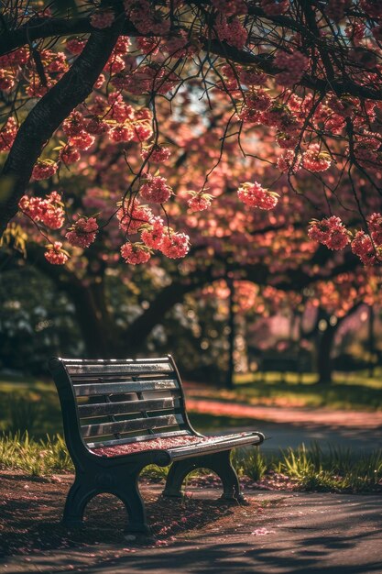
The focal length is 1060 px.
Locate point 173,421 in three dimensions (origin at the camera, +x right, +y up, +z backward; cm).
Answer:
(-14, -105, -829)

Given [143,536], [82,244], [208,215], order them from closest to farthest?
[143,536], [82,244], [208,215]

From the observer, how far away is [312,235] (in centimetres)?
806

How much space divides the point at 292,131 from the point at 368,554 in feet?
10.2

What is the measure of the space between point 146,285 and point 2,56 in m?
21.9

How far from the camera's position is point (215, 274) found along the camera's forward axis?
18.8 metres

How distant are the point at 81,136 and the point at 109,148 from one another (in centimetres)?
1089

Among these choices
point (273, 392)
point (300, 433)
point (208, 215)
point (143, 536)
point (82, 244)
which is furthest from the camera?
point (273, 392)

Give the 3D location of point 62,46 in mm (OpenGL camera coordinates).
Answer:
(-1235, 2315, -10180)

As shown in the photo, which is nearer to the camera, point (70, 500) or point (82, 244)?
point (70, 500)

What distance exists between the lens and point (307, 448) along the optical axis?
39.4ft

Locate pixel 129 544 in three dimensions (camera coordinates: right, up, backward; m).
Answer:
(-0.38, -1.59, -6.54)

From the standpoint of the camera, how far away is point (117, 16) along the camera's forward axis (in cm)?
690

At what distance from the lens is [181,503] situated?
7934mm

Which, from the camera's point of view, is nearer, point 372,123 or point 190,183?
point 372,123

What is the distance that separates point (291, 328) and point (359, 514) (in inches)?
1694

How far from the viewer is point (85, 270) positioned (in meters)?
20.2

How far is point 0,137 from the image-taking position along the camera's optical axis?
8820 mm

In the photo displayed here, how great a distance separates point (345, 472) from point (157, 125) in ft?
13.0

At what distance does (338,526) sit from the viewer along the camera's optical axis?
285 inches

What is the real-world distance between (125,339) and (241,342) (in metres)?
20.5

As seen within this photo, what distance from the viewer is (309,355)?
42656 millimetres

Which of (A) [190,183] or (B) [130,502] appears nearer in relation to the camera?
(B) [130,502]
